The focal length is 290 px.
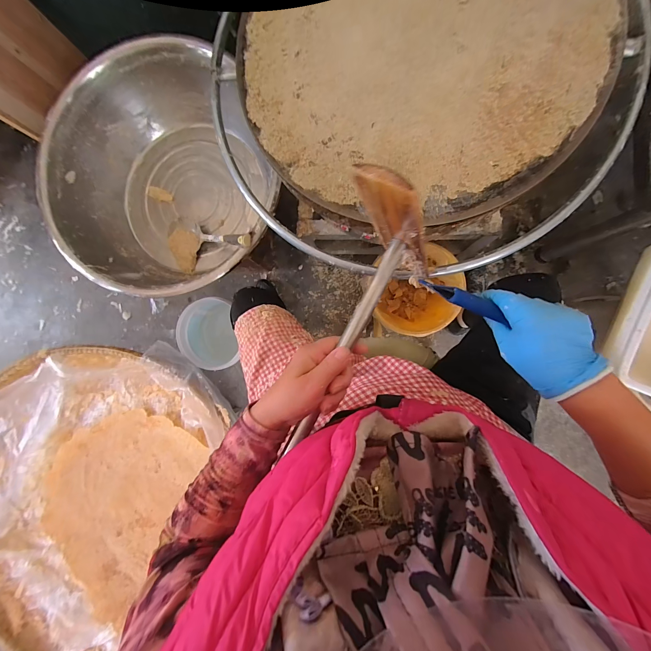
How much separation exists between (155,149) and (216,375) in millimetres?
751

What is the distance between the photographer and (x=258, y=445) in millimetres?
301

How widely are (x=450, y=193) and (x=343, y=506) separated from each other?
1.472 ft

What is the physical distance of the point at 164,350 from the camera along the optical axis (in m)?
0.670

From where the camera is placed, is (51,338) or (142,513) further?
(51,338)

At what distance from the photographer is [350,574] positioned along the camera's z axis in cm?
15.8

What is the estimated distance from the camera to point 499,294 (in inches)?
12.73

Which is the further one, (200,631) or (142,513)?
(142,513)

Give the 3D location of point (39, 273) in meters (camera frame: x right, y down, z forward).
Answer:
(-1.101, -0.200, 1.098)

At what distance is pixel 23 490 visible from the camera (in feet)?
2.392

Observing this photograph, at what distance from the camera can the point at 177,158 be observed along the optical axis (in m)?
0.845

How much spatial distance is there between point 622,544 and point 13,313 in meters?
1.713

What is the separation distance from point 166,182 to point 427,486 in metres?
1.003

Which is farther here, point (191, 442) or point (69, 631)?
point (69, 631)

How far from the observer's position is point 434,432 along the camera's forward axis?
0.257 meters

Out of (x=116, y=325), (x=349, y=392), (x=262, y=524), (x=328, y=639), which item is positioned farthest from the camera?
(x=116, y=325)

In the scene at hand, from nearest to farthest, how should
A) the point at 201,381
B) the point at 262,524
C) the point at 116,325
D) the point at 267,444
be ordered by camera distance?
1. the point at 262,524
2. the point at 267,444
3. the point at 201,381
4. the point at 116,325

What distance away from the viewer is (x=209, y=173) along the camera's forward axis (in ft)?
2.723

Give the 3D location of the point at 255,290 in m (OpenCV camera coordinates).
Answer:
(-0.157, -0.079, 0.641)

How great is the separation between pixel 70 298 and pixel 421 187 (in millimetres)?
1348

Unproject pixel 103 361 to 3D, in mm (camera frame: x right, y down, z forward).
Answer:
(-546, 88, 702)

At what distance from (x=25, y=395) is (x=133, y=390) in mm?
265

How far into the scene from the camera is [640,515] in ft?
0.881
